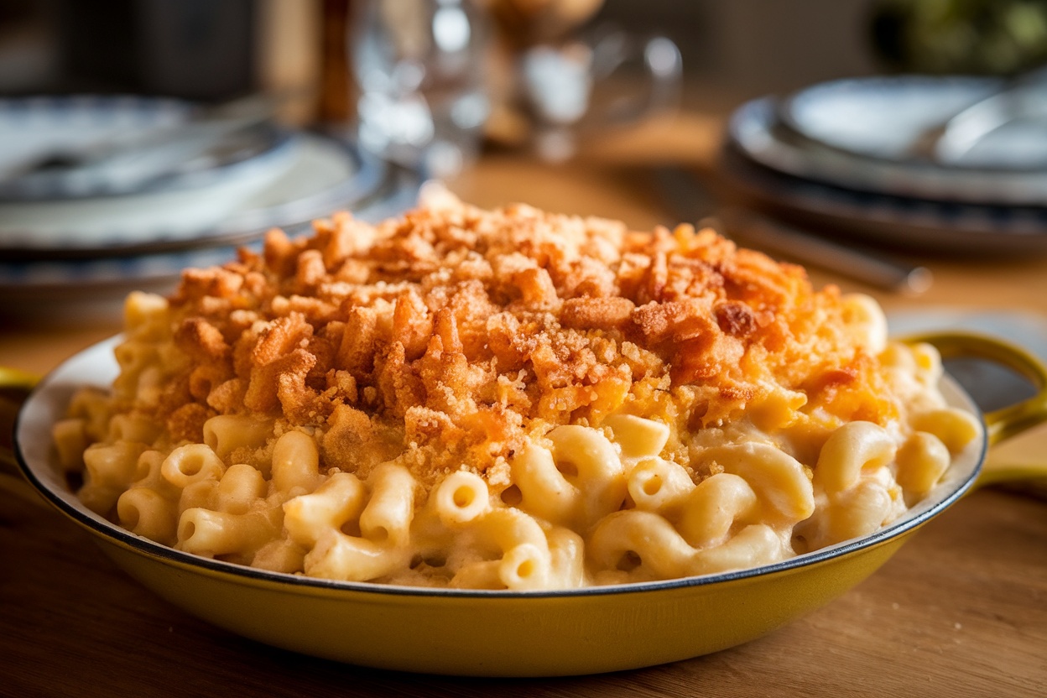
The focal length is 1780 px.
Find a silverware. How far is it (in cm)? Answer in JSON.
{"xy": [784, 237], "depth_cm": 78.5}
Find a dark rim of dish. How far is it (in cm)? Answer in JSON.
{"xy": [388, 588], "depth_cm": 39.1}
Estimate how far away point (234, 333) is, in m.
0.47
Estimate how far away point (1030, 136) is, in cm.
90.8
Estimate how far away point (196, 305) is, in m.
0.49
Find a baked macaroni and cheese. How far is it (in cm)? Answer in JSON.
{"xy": [507, 407], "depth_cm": 43.4}
